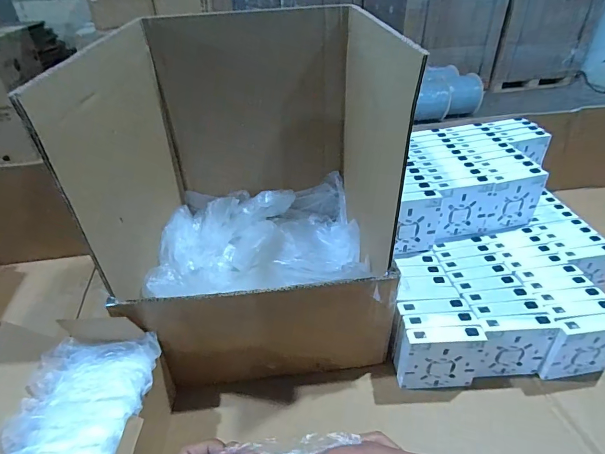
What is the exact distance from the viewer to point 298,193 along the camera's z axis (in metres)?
0.670

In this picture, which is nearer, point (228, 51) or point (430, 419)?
point (430, 419)

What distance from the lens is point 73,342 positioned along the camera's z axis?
1.302 feet

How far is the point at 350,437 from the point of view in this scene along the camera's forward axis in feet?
1.047

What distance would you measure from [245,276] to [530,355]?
0.370 m

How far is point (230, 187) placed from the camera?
0.648m

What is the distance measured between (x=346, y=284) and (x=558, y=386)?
30.0 centimetres

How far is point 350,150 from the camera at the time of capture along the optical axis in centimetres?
60.7

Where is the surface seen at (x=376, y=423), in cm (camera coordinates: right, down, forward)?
(8.3, 22.2, 42.4)

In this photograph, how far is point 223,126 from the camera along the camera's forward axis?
1.945 feet

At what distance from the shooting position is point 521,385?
0.460 metres

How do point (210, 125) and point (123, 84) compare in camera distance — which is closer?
point (123, 84)

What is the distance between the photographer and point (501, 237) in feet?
1.852

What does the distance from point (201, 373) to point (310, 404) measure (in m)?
0.138

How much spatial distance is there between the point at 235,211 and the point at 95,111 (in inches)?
11.18

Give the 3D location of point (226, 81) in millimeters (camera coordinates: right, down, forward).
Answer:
(-112, -214, 554)

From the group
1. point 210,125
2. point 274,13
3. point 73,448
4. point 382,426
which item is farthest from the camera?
point 210,125

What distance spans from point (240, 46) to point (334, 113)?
0.558ft

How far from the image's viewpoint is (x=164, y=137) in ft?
1.835

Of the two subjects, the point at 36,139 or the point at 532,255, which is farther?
the point at 532,255

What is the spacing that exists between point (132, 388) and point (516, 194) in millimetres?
543

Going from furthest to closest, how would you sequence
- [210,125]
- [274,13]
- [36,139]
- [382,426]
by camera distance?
[210,125]
[274,13]
[382,426]
[36,139]

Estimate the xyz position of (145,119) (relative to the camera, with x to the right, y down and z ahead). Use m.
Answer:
(-0.207, -0.142, 0.495)
